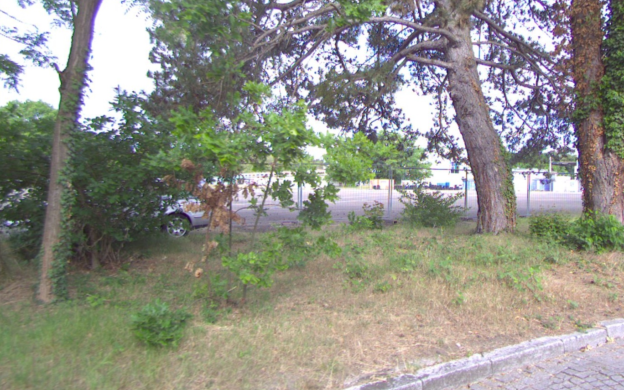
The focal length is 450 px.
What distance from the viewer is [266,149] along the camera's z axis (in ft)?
13.4

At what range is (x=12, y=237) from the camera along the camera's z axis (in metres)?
7.18

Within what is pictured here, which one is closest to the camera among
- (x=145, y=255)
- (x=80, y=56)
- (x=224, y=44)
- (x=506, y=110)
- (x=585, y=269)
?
(x=224, y=44)

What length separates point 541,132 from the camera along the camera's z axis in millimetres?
14333

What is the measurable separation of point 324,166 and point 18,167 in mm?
4762

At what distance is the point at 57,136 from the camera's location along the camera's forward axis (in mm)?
4903

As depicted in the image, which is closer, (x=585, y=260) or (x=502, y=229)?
(x=585, y=260)

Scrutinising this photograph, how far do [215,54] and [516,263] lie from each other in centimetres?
486

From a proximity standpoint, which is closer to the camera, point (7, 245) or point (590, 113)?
point (7, 245)

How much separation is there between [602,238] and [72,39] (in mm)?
8479

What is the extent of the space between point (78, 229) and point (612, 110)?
9.06m

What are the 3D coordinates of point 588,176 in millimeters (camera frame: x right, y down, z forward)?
(5278, -338, 8199)

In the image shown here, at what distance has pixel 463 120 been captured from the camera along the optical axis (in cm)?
980

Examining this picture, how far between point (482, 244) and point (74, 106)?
6288 mm

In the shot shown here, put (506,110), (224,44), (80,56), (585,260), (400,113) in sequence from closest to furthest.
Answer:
(224,44), (80,56), (585,260), (506,110), (400,113)

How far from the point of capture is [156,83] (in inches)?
343

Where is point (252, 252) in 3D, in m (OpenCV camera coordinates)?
(-1.02, 0.95, 7.88)

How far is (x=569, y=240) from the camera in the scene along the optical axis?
7.84m

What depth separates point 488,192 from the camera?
953 cm

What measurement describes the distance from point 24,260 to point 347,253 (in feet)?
15.3

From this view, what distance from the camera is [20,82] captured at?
8.46m

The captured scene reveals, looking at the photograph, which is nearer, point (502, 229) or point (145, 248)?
point (145, 248)

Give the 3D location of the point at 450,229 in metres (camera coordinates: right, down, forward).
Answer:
(3.51, 0.83, 11.17)
